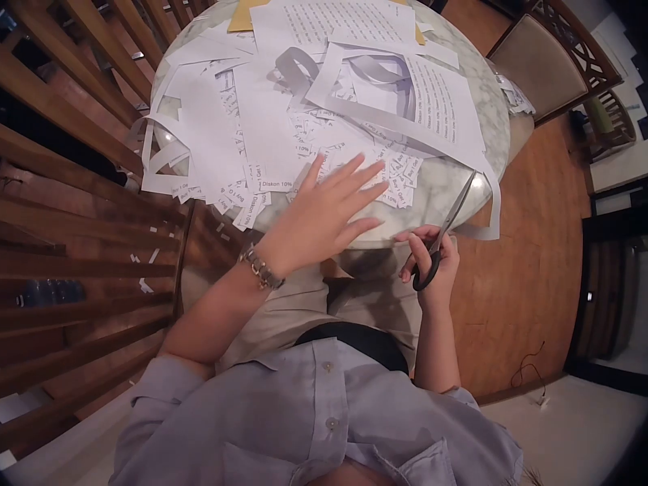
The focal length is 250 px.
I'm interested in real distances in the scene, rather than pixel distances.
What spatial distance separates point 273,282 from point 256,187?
0.127 meters

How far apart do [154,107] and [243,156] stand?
19.9 cm

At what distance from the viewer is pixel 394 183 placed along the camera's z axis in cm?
30.4

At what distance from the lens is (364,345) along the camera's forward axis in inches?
13.14

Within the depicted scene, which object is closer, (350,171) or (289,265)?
(289,265)

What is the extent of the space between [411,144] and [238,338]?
0.389 meters

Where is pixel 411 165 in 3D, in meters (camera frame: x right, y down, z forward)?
(0.118, -0.103, 0.307)

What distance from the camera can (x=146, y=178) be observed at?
30.3cm

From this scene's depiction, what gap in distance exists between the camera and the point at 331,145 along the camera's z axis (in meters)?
0.297

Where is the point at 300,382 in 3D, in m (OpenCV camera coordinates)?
(-0.023, 0.146, 0.232)

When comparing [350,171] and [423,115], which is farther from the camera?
[423,115]

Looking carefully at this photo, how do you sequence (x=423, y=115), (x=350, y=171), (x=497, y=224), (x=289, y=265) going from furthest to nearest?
(x=497, y=224) → (x=423, y=115) → (x=350, y=171) → (x=289, y=265)

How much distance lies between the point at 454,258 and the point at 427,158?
0.472 feet

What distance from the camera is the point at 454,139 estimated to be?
0.302m

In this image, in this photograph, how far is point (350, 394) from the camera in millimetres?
216

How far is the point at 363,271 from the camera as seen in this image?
416 millimetres

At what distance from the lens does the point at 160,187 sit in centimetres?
29.1

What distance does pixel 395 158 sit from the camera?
306mm

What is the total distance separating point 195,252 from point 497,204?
103.6cm

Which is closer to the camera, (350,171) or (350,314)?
(350,171)

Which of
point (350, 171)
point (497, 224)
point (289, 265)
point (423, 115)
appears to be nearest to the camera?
point (289, 265)

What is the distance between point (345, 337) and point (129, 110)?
2.473 ft

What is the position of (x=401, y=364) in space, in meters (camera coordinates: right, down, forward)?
(0.119, 0.182, 0.330)
